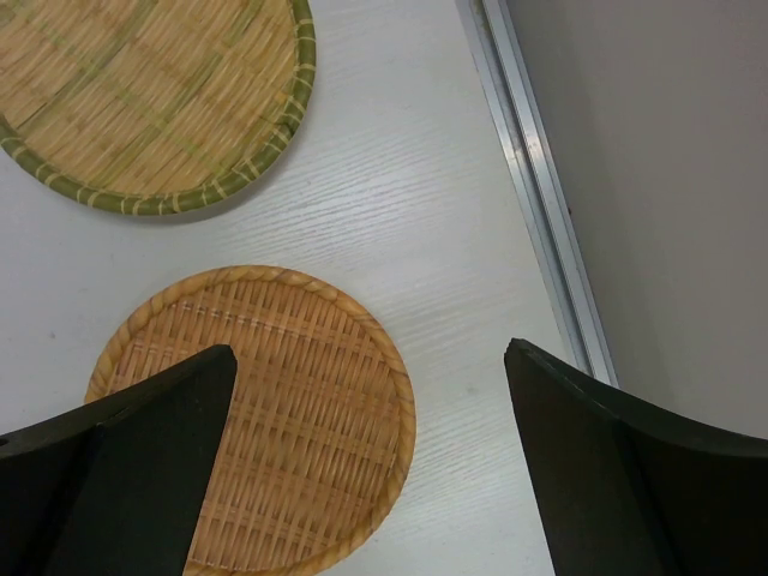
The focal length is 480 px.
Would moving the gripper 20 millimeters in its pointing direction leave it still before the orange plate located at x=258, y=409?
=> yes
side-to-side offset of the orange plate located at x=258, y=409 from fingertips
I need it in millimeters. Just the number. Positive means right.
=> -67
Is the green-rimmed plate located at x=145, y=97 located at the right of the gripper, in this picture?
=> no
Along the approach vector, what's the offset from the TCP to the green-rimmed plate located at x=145, y=97 (millimeters)? Just the number.
=> 164
